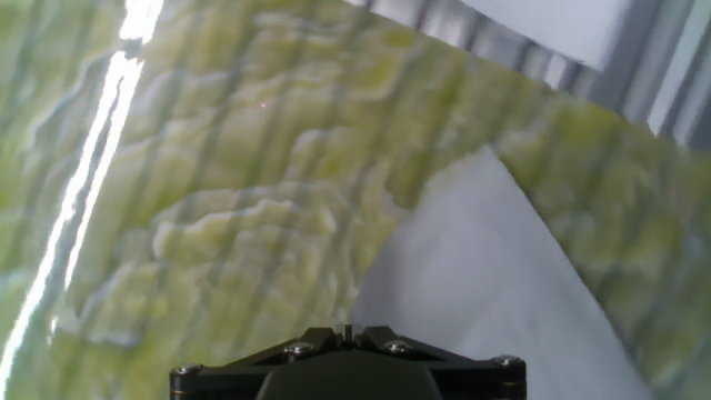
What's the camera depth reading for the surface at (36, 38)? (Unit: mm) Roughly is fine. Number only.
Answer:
387
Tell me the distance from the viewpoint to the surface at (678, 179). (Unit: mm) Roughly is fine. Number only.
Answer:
363
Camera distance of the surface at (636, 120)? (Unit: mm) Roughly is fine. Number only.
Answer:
362
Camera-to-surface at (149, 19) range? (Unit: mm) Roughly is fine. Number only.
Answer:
378
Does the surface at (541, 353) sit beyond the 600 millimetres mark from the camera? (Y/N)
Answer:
N
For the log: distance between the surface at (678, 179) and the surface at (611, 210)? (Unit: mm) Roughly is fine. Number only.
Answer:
51
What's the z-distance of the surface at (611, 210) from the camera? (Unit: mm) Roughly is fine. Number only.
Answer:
369
